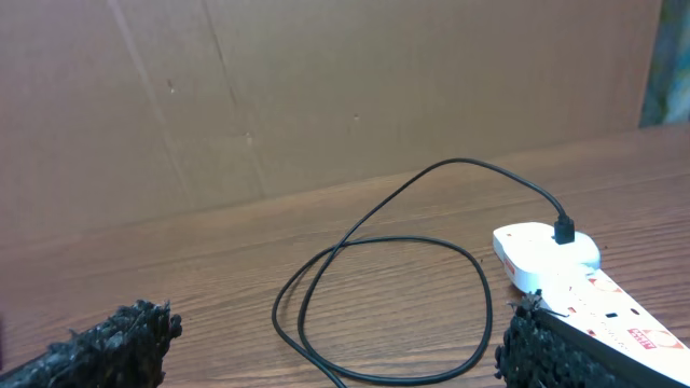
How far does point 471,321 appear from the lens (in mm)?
312

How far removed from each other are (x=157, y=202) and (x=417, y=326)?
55.6cm

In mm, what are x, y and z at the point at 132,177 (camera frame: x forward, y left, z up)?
(647, 390, 28)

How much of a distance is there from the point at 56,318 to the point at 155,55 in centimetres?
40.6

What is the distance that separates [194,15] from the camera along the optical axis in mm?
537

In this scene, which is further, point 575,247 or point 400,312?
point 400,312

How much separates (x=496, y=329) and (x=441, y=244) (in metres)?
0.136

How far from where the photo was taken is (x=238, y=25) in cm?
54.2

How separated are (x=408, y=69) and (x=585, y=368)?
55.8 cm

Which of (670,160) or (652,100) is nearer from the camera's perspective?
(670,160)

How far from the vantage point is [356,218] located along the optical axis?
521mm

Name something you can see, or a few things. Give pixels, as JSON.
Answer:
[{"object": "bluish strip", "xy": [674, 65]}]

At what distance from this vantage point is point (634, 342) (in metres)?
0.236

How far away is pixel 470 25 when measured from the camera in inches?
21.29

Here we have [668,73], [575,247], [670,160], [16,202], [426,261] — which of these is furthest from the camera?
[16,202]

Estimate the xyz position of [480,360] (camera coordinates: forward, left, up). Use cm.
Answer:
(27.6, -11.0, -13.4)

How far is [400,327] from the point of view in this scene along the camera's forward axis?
324mm

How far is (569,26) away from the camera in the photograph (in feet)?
1.770
